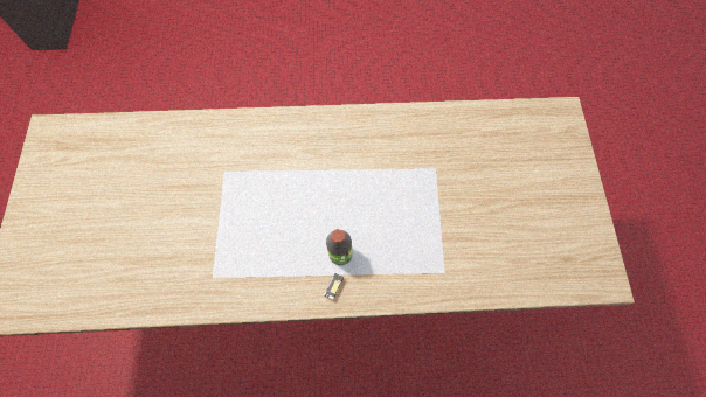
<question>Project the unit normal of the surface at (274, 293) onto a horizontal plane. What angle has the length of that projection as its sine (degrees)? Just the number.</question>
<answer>0</answer>
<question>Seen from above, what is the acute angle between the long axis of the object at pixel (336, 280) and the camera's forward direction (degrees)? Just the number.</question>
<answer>27</answer>
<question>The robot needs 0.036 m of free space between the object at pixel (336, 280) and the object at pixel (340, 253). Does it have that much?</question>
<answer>no</answer>
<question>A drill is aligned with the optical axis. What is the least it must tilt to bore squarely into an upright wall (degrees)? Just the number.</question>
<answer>67</answer>
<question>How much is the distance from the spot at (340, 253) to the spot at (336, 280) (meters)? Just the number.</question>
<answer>0.089</answer>
